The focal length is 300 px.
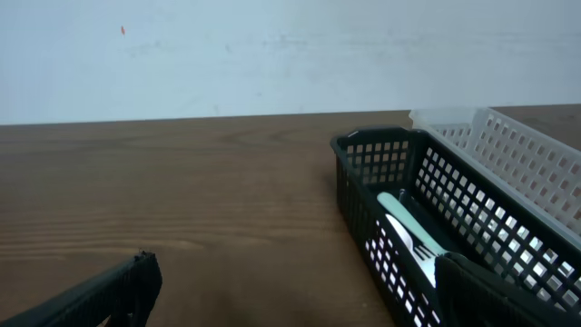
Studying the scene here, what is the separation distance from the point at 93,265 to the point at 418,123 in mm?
397

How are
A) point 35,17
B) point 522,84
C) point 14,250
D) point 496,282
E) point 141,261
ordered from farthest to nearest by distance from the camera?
point 522,84 > point 35,17 > point 14,250 > point 141,261 > point 496,282

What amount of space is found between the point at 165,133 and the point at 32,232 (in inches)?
9.97

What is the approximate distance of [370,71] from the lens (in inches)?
22.94

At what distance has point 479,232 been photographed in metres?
0.28

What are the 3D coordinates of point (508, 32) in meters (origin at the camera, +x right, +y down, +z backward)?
(0.425, -0.259, -0.574)

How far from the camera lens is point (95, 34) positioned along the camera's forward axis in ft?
1.63

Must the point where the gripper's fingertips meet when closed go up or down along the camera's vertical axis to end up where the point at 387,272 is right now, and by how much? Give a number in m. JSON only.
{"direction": "down", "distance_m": 0.054}

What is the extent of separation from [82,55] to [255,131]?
0.33m

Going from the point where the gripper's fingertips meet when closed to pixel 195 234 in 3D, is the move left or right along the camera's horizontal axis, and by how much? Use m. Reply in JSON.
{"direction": "left", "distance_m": 0.108}

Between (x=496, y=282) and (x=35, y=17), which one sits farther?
(x=35, y=17)

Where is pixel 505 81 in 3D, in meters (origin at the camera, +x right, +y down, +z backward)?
(0.457, -0.178, -0.628)

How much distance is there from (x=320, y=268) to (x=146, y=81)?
471mm

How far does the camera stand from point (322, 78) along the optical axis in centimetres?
58.0

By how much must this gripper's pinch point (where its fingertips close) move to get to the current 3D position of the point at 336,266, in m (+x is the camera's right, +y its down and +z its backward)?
(0.044, 0.069, -0.200)

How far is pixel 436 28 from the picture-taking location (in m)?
0.55

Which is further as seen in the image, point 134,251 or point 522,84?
point 522,84

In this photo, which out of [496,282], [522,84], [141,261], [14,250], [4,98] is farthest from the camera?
[522,84]

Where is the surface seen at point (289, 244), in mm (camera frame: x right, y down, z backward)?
(-4, 87, -319)

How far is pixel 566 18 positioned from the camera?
1.880 ft

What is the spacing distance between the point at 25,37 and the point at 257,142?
16.63 inches

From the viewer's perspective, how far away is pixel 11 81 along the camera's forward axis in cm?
52.2

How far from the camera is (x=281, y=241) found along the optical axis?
12.69 inches

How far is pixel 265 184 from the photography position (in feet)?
1.34

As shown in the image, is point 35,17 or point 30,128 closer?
point 35,17

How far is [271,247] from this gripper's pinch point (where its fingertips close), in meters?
0.23

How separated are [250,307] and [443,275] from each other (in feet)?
0.69
